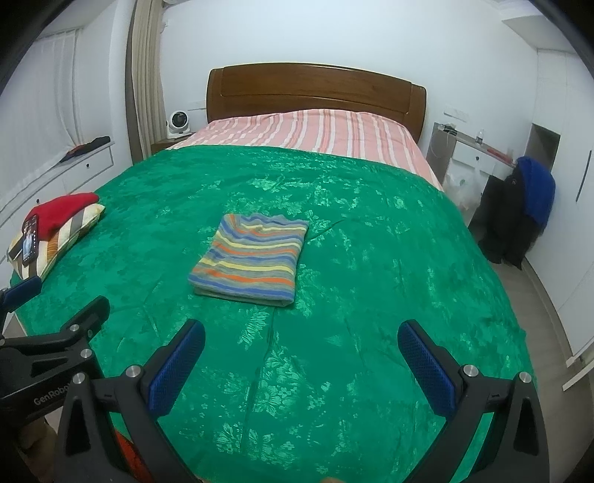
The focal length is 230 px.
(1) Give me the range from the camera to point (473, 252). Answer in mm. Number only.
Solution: 556
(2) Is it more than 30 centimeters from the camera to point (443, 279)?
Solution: yes
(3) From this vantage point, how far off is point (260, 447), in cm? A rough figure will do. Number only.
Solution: 20
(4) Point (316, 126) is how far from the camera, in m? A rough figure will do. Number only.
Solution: 1.36
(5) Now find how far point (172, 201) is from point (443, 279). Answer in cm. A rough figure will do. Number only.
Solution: 78
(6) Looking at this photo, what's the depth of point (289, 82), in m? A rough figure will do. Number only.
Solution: 1.45
